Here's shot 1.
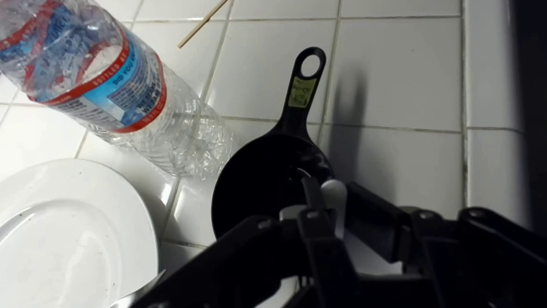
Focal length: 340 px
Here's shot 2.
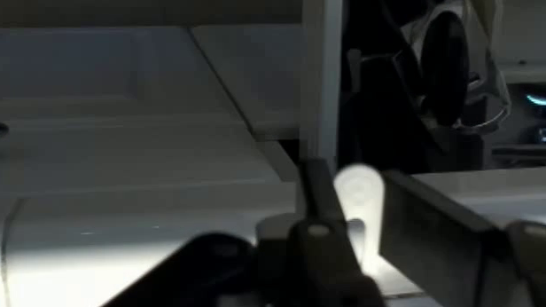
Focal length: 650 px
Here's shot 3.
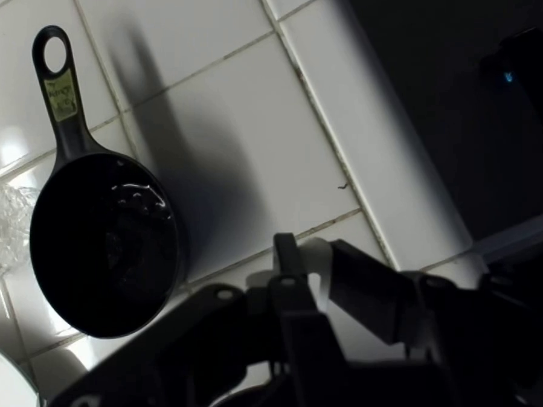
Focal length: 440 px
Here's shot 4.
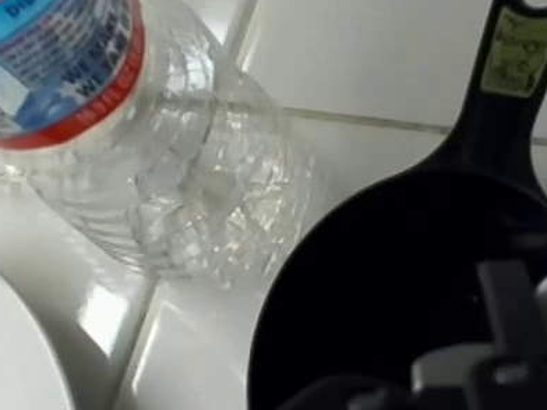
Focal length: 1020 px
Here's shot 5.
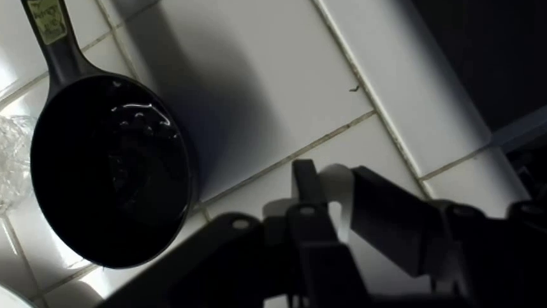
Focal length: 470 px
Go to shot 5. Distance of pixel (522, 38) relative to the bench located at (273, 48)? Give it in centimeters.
Approx. 99.2 cm.
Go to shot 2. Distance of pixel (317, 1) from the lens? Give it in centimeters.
Approx. 38.5 cm.
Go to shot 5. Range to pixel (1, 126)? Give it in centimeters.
Approx. 25.7 cm.
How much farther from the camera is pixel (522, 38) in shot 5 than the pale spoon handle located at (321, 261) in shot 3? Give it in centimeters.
89.6 cm.
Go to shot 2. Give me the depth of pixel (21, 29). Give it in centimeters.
Approx. 99.6 cm.
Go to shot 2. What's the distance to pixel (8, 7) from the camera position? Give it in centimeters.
Approx. 104.3 cm.
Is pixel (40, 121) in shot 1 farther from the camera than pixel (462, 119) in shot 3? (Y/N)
N.
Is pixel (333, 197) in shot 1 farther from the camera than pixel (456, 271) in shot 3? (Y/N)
N.
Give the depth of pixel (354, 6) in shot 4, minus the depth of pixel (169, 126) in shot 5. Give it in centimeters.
7.3 cm.
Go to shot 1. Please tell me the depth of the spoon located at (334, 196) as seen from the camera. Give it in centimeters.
Approx. 15.1 cm.
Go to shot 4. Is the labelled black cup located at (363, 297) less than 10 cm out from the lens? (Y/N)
N.
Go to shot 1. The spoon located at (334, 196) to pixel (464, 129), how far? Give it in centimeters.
Approx. 15.6 cm.
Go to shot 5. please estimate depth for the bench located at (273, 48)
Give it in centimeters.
Approx. 24.3 cm.
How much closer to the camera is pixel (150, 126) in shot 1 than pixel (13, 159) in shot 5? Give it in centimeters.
6.4 cm.
